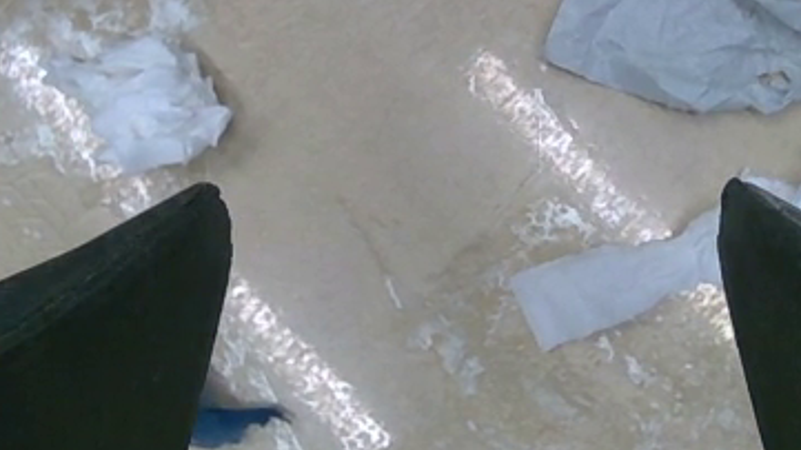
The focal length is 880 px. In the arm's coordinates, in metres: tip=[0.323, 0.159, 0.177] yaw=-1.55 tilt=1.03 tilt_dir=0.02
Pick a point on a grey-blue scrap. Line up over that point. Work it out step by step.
Grey-blue scrap: at (711, 7)
Going straight down, the gripper lands at: (473, 219)
Error right in the image ≈ 0.085 m
Error up in the image ≈ 0.074 m
Image right, in the arm's axes = (cos(yaw), sin(yaw)) = (cos(-1.55), sin(-1.55)) = (0.021, -1.000)
Image up, in the arm's axes = (-sin(yaw), cos(yaw)) = (1.000, 0.021)
Move = error right × image right + error up × image up = 0.085 × (0.021, -1.000) + 0.074 × (1.000, 0.021) = (0.076, -0.083) m
Target = tip + move = (0.323, 0.159) + (0.076, -0.083) = (0.399, 0.076) m
Length of the move = √(0.076² + (-0.083)²) = 0.113 m
Lined up before the move (within 0.02 m)? 0.113 ≥ 0.02, so no
